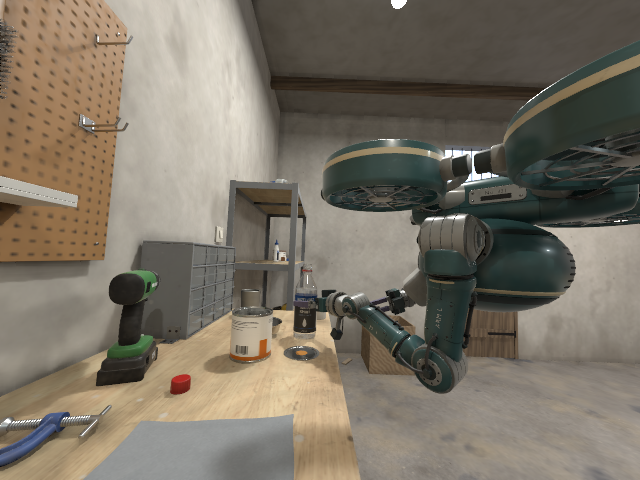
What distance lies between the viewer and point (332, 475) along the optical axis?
0.30 metres

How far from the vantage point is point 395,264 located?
9.876 ft

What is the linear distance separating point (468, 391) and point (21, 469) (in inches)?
108.03

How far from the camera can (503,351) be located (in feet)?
9.69

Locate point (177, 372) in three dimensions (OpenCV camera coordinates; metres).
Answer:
(-0.317, 0.295, 0.539)

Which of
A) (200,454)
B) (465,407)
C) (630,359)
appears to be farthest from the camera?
(630,359)

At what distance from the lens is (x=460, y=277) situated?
408 millimetres

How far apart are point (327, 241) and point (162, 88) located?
234.1 centimetres

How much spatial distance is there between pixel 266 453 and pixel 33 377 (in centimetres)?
52.4

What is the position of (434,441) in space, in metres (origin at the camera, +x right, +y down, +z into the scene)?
(0.733, 1.289, 1.549)

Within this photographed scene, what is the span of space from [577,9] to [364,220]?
2.32 m

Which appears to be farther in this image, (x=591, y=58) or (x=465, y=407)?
(x=591, y=58)

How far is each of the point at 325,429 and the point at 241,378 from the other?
0.755 feet

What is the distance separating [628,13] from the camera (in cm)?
176.0

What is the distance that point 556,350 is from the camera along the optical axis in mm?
2957

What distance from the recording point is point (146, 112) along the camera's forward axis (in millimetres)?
764

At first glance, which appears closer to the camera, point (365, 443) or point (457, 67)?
point (365, 443)

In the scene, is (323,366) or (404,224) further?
(404,224)

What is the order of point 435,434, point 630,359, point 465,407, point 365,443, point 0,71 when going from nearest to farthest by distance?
point 0,71 → point 365,443 → point 435,434 → point 465,407 → point 630,359

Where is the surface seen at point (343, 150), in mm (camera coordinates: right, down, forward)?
(40, -152, 410)

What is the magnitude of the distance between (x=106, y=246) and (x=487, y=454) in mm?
2187

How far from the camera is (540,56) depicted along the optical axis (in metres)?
2.15

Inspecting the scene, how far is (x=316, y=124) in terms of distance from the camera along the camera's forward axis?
10.253 ft
